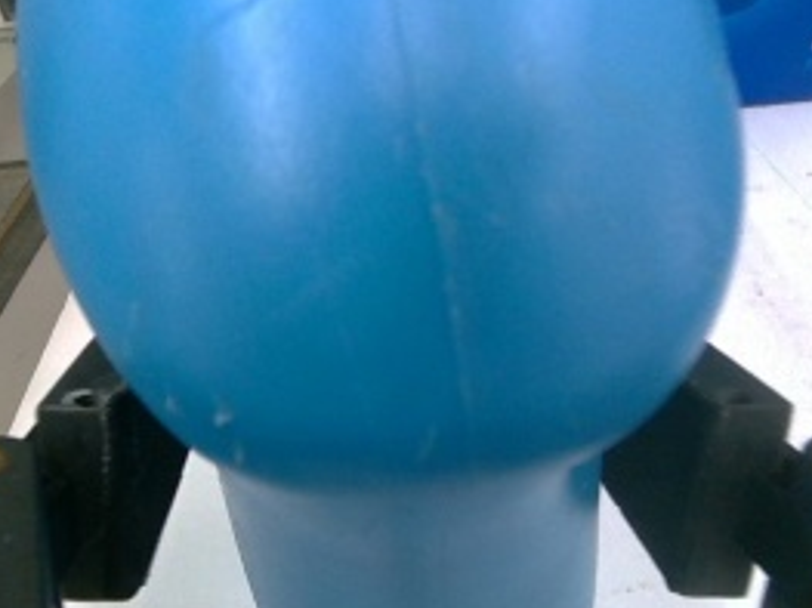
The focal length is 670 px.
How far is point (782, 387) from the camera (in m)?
0.200
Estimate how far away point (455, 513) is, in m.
0.061
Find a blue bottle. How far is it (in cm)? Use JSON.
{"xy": [381, 128], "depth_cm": 4.4}
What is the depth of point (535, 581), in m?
0.076
